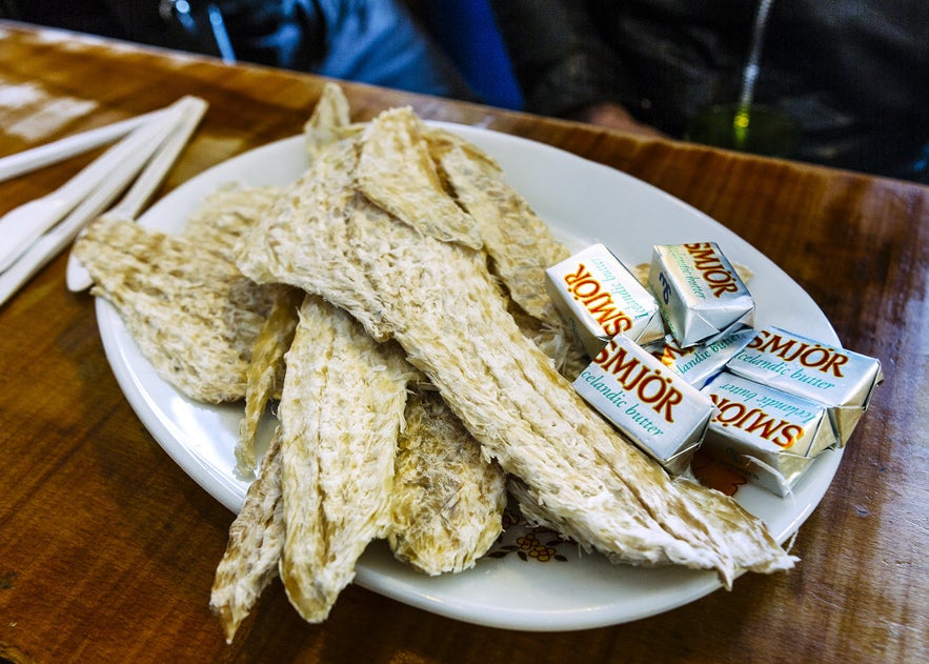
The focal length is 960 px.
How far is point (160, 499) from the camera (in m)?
0.304
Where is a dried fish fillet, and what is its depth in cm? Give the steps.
Location: (504, 384)
Edge pixels: (294, 195), (731, 578)
Size in pixels = √((731 - 294)² + (578 - 195)²) = 581 px
Actual size ≈ 17.1 cm
Distance from the camera = focal length × actual size / size in pixels = 960 × 17.1 / 581 = 28.3 cm
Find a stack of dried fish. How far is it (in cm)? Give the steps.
Location: (399, 370)
Edge pixels: (115, 223), (730, 581)
Size in pixels = √((730 - 115)² + (581 - 223)²) = 712 px
Actual size ≈ 21.5 cm
Distance from the camera = focal length × actual size / size in pixels = 960 × 21.5 / 712 = 29.0 cm
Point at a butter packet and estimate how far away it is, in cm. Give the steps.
Location: (812, 374)
Edge pixels: (745, 348), (869, 397)
Size in pixels = √((869 - 745)² + (397 - 348)²) = 133 px
Actual size ≈ 3.9 cm
Distance from the camera = focal length × actual size / size in pixels = 960 × 3.9 / 133 = 28.2 cm
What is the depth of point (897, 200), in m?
0.407
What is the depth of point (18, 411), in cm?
33.8
